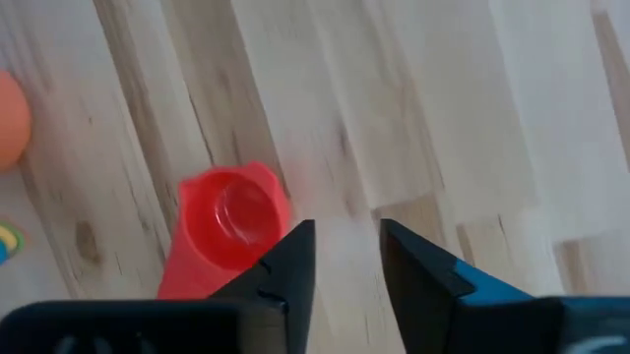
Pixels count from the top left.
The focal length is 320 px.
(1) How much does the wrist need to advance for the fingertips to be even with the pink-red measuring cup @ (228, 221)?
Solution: Around 7.7cm
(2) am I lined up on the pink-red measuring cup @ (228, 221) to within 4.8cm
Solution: Nope
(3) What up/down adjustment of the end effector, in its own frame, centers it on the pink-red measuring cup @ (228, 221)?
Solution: Down: 3.7cm
